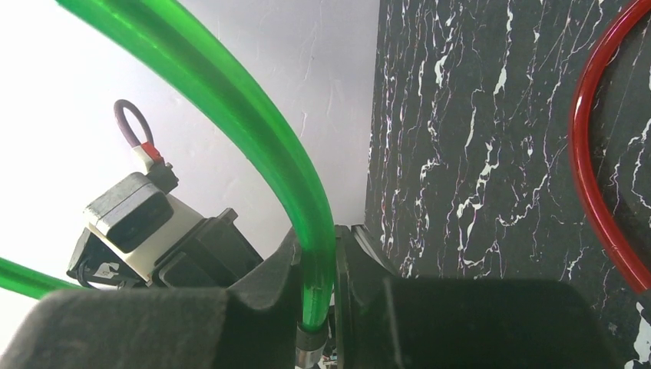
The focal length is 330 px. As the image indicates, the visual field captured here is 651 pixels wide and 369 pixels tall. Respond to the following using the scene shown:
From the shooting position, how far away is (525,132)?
31.9 cm

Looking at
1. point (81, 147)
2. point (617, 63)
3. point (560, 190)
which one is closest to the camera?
point (617, 63)

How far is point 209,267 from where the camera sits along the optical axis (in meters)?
0.23

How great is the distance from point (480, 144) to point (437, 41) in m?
0.17

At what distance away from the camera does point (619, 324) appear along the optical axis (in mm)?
242

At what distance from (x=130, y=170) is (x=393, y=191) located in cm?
55.9

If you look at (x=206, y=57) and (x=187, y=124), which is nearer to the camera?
(x=206, y=57)

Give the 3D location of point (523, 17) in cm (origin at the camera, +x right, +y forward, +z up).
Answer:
(18.9, 31.4, 16.3)

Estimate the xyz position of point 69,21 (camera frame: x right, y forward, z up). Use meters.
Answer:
(-0.474, 0.608, 0.306)

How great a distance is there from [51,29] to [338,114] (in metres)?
0.57

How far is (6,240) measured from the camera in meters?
0.71

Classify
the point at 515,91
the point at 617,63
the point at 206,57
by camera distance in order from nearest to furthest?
the point at 206,57 → the point at 617,63 → the point at 515,91

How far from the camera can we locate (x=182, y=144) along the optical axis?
2.375 ft

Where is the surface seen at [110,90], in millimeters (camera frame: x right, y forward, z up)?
(-431, 660, 195)

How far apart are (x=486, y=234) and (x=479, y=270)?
1.83 inches

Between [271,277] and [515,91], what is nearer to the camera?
[271,277]

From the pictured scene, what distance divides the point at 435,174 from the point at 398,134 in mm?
143

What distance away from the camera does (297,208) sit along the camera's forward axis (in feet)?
0.32

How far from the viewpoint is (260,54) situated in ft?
2.28

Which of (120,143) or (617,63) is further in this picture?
(120,143)

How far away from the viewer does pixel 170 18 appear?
0.06 meters

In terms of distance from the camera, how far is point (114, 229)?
0.668 ft

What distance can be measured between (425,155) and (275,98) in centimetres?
37.4
